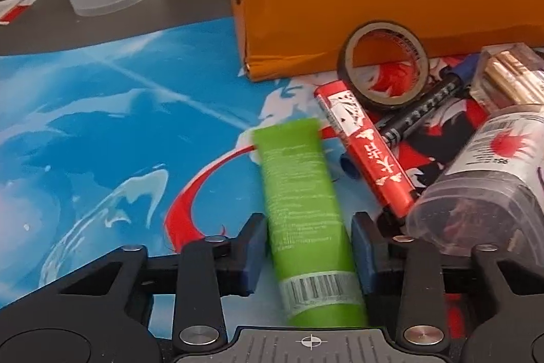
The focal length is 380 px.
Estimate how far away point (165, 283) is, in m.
0.087
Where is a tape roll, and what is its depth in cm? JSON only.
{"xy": [383, 62], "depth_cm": 26.8}
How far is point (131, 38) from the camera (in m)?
0.307
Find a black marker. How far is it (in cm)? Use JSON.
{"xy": [419, 109], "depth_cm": 21.5}
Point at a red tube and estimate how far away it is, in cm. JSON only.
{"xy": [366, 142], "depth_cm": 17.8}
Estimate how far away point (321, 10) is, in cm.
22.6
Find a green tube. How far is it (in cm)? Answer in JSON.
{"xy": [298, 186], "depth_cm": 16.9}
